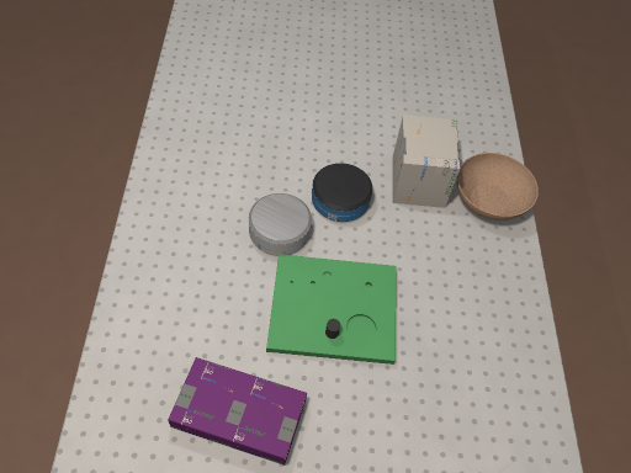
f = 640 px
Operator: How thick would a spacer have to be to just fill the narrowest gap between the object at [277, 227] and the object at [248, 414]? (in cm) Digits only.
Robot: 17.6
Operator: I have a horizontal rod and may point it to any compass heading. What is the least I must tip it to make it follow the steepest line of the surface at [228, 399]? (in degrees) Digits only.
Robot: 0
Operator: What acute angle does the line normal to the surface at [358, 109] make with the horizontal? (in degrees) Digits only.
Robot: 90
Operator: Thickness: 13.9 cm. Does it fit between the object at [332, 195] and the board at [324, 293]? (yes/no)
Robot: No
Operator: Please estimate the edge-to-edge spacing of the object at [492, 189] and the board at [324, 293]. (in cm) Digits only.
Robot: 14.1
